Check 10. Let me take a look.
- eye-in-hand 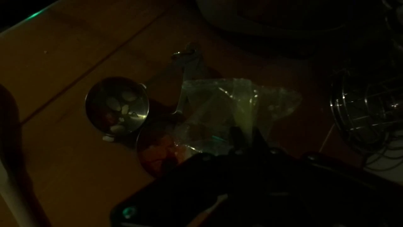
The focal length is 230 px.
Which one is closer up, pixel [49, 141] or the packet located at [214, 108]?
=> packet located at [214, 108]
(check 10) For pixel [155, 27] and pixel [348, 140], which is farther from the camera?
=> pixel [348, 140]
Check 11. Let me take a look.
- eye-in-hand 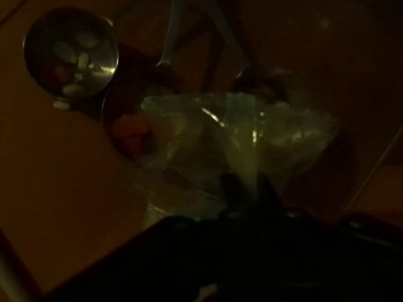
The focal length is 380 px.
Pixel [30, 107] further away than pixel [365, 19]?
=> no
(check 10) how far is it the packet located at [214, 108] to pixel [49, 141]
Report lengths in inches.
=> 6.8
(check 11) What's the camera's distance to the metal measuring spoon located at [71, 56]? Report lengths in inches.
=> 10.7
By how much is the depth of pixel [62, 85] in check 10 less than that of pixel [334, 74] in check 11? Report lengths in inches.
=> 4.3
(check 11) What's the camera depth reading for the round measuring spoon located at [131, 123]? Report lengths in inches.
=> 10.7
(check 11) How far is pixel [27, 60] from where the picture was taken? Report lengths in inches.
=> 9.5
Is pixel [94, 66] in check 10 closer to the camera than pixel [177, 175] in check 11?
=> no
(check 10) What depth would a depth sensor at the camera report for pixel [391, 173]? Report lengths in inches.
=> 16.1
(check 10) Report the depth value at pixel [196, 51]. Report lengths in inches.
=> 10.7
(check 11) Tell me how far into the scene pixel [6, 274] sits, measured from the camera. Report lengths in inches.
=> 10.0
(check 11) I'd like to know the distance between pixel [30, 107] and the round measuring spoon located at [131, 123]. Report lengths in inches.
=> 2.8
